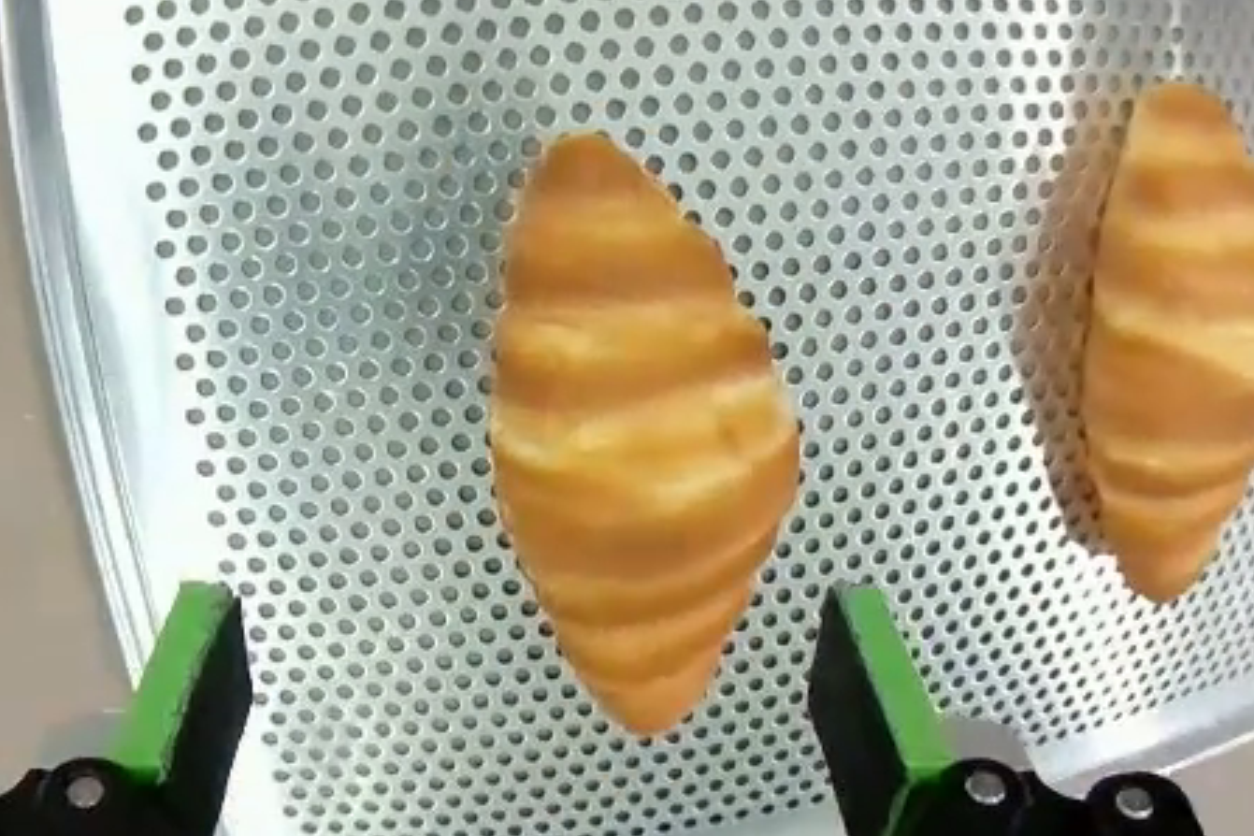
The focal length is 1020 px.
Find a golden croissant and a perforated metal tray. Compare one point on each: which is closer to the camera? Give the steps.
Golden croissant: pixel (646, 430), depth ≈ 20.0 cm
Perforated metal tray: pixel (871, 29), depth ≈ 23.2 cm
Compare the depths: 20.0 < 23.2
Closer: golden croissant
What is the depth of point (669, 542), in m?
0.206
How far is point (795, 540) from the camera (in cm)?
26.0
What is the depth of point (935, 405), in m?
0.256
